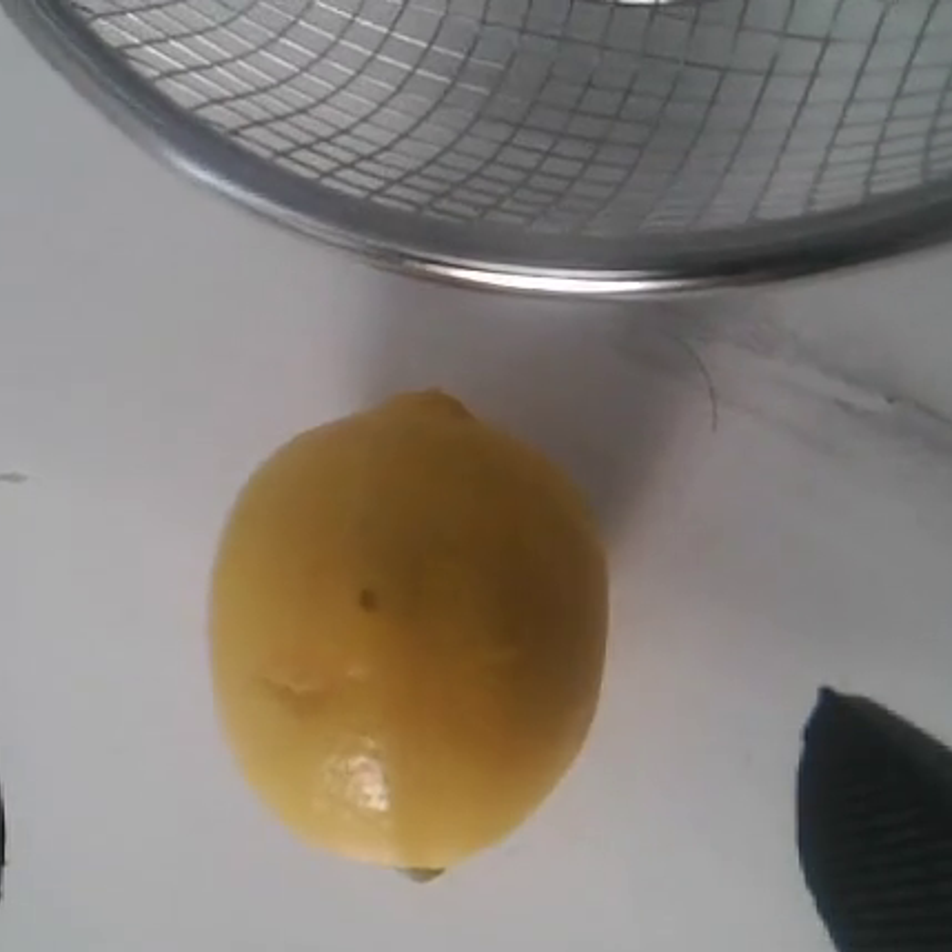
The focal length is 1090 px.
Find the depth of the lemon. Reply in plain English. It's 0.134 metres away.
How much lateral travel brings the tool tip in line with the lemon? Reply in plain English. 0.001 metres right to line up with the lemon.
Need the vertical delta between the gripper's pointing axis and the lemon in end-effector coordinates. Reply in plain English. Move 0.008 metres up.
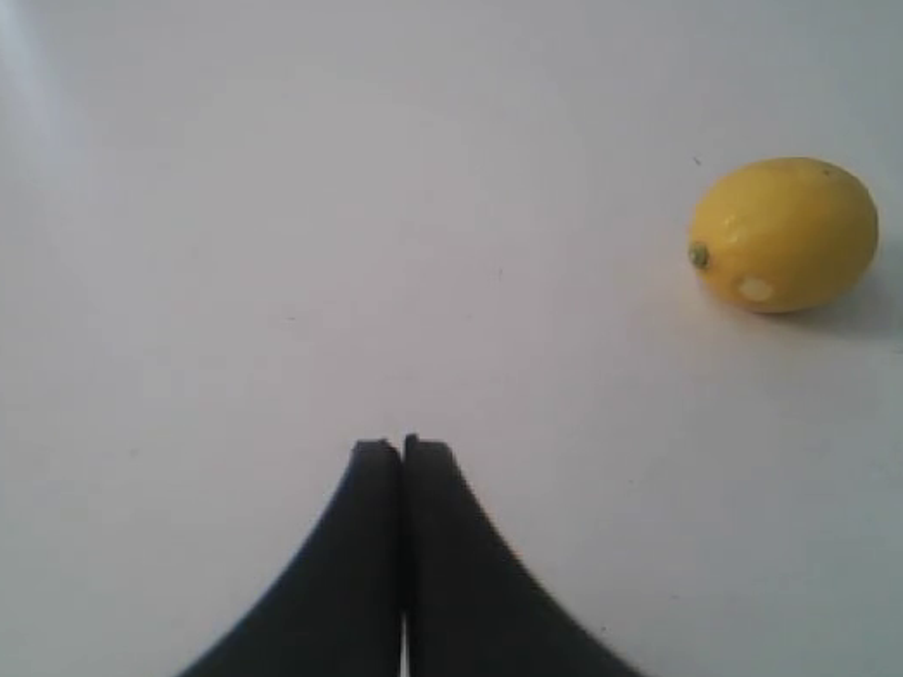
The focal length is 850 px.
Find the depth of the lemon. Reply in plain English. It's 0.286 metres away.
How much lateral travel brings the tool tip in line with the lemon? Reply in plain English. 0.129 metres right to line up with the lemon.
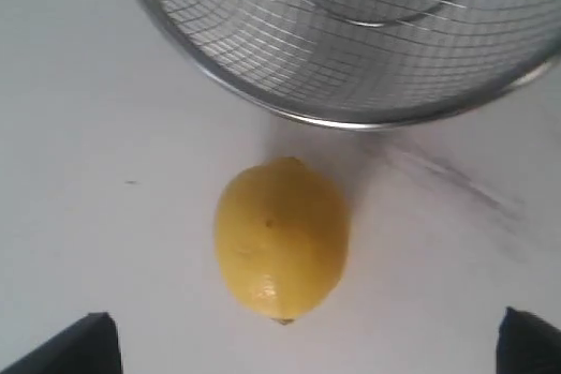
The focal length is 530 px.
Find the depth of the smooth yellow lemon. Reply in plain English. It's 0.198 metres away.
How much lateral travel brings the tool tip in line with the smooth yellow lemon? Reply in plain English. 0.010 metres left to line up with the smooth yellow lemon.
